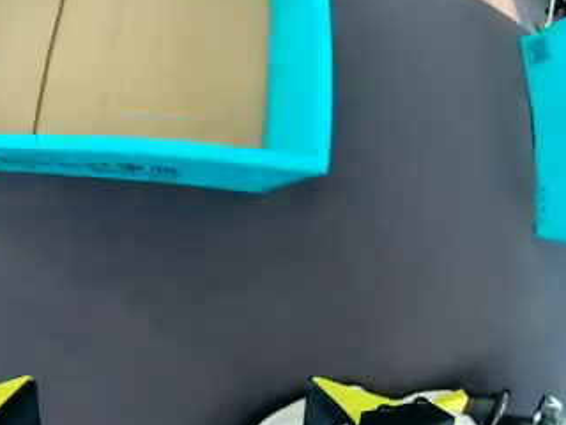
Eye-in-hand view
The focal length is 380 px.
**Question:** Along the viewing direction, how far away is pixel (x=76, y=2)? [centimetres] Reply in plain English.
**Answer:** Measured from the camera, pixel (x=76, y=2) is 29.1 centimetres away.

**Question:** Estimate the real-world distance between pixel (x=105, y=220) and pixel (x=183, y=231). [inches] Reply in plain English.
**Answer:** Measured point to point, pixel (x=105, y=220) and pixel (x=183, y=231) are 2.8 inches apart.

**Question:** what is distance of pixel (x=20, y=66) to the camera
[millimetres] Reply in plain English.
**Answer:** Pixel (x=20, y=66) appears at a camera distance of 274 millimetres.

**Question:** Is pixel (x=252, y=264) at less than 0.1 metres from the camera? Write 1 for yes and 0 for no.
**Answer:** 0

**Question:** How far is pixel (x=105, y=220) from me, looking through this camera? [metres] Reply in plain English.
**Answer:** In camera coordinates, pixel (x=105, y=220) has a depth of 0.301 metres.

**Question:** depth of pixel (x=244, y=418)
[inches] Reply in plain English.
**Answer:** Relative to the camera, pixel (x=244, y=418) sits at a depth of 13.2 inches.

